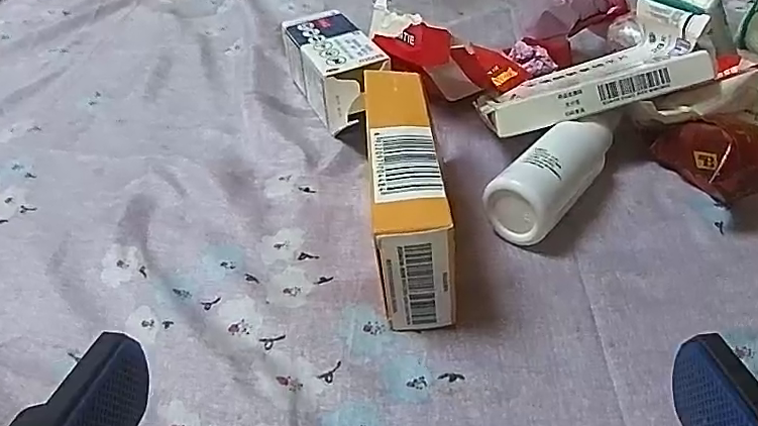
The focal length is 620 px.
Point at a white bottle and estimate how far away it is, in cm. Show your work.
Pixel: (547, 176)
Edge pixels: (523, 152), (577, 201)
Span in the image = √((577 − 523)² + (201 − 152)²) = 73 px
Actual span ≈ 3.0 cm
Depth = focal length × actual span ÷ span in the image = 620 × 3.0 ÷ 73 = 25.5 cm
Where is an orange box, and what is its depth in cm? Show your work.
Pixel: (408, 204)
Edge pixels: (370, 205), (447, 195)
Span in the image = √((447 − 370)² + (205 − 195)²) = 78 px
Actual span ≈ 2.4 cm
Depth = focal length × actual span ÷ span in the image = 620 × 2.4 ÷ 78 = 19.1 cm
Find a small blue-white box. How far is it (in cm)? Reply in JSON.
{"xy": [326, 63], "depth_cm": 30.1}
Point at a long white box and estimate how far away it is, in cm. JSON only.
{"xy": [604, 91], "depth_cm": 27.3}
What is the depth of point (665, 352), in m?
0.199
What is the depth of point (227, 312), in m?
0.213
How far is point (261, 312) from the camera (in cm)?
21.4
